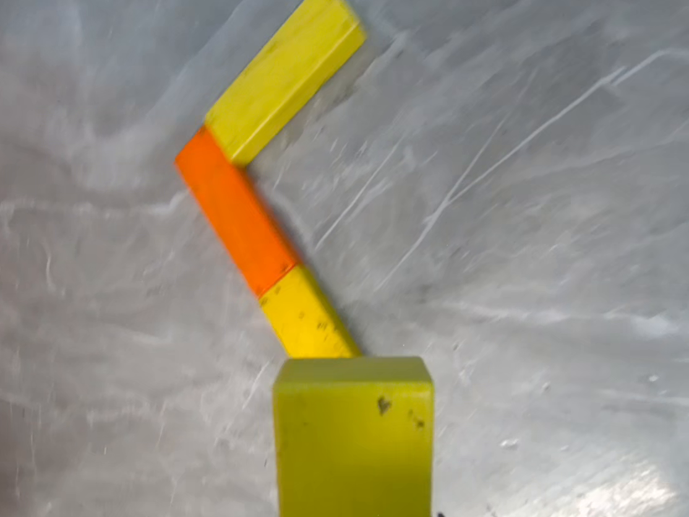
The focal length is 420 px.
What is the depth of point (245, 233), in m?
0.221
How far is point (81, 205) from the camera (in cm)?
27.7
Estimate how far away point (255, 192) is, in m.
0.227
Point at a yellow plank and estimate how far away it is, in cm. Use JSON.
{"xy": [305, 322], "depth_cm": 21.3}
